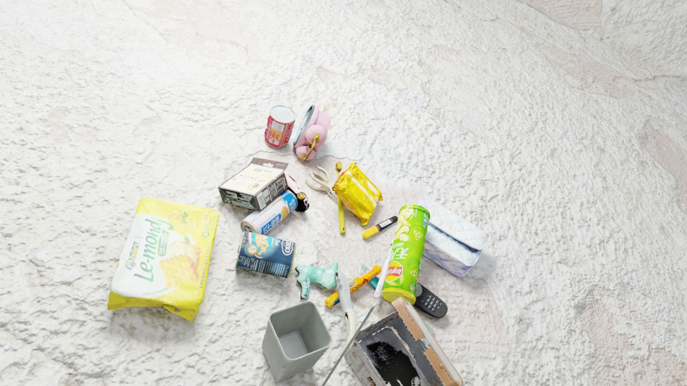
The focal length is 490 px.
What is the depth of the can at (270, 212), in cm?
107.4
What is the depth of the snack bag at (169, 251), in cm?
93.1
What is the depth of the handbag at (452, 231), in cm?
117.3
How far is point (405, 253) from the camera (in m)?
1.021
